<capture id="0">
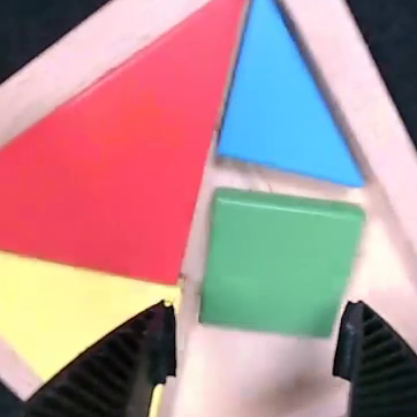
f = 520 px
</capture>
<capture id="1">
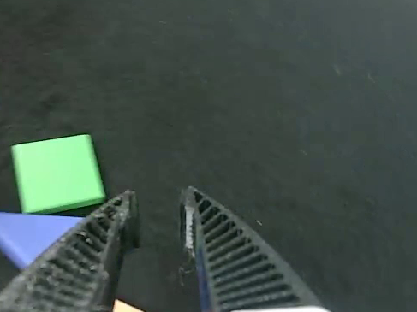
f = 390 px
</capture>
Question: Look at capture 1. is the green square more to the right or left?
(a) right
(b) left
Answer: b

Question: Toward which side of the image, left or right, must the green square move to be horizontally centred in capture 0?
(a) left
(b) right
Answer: a

